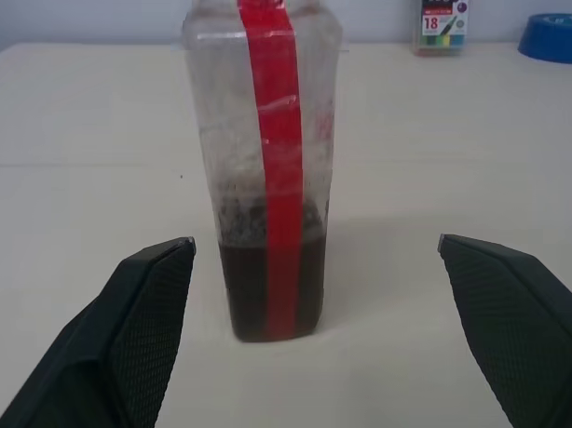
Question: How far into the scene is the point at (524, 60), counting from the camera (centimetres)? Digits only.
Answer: 53.8

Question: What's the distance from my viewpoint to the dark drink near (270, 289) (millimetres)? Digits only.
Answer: 164

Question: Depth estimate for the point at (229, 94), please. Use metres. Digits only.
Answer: 0.122

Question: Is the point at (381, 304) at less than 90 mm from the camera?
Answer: No

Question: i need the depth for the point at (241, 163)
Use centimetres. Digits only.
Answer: 13.6

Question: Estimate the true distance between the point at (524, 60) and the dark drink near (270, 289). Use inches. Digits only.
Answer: 22.9

